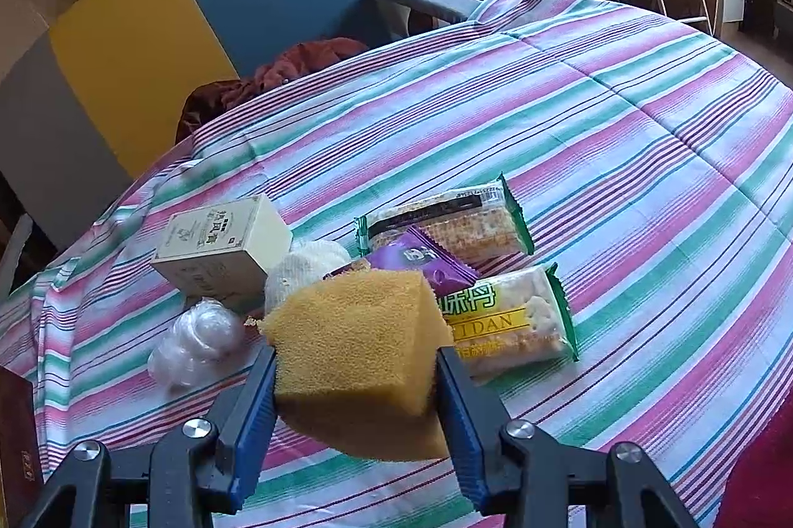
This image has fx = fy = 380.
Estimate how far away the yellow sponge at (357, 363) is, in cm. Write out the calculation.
Physical span: about 4.4 cm
Opposite edges: (277, 361), (434, 366)
Apparent span = sqrt((434 - 277)^2 + (366 - 361)^2) = 157 px
Distance = focal length * physical span / apparent span = 380 * 4.4 / 157 = 10.6 cm
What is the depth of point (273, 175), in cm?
36.3
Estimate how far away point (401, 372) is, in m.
0.09
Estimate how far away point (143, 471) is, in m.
0.06
